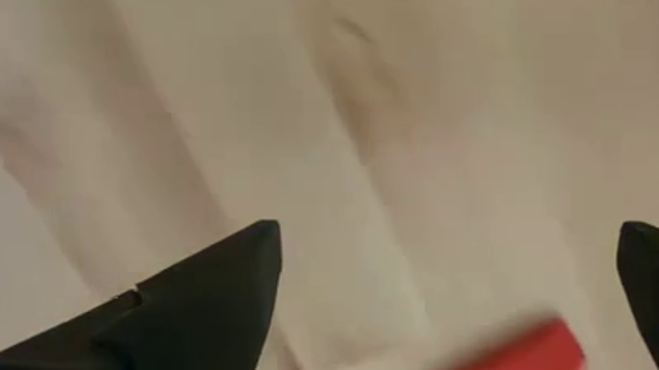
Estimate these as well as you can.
Q1. How long would a straight line from the surface at <390, 206> to the surface at <639, 302> be? (Unit: metres) Number only.
A1. 0.07

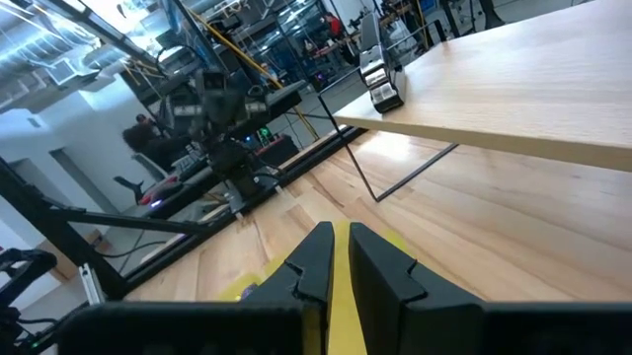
Q2. How long would a straight line from the surface at <44, 27> to the surface at <41, 227> be? (Unit: metres) Number only.
A2. 4.39

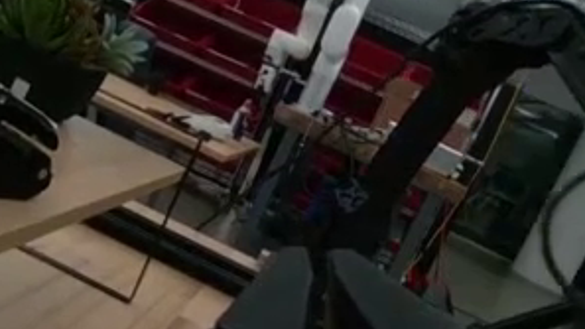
Q3. How long would a straight line from the surface at <142, 188> to the surface at <396, 174> be? (Unit: metres) Number only.
A3. 0.31

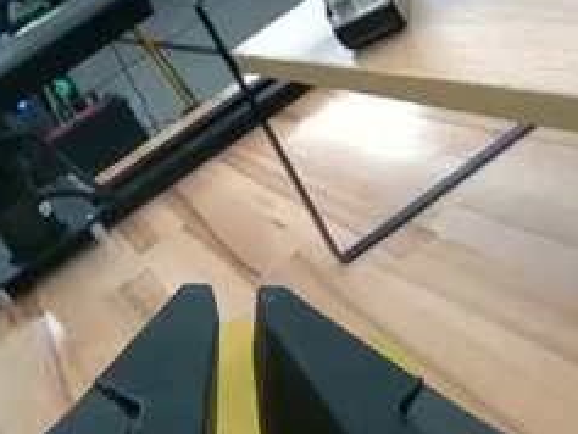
Q4. How long would a straight line from the surface at <318, 369> to the surface at <235, 330> be? (Unit: metres) Number only.
A4. 0.40

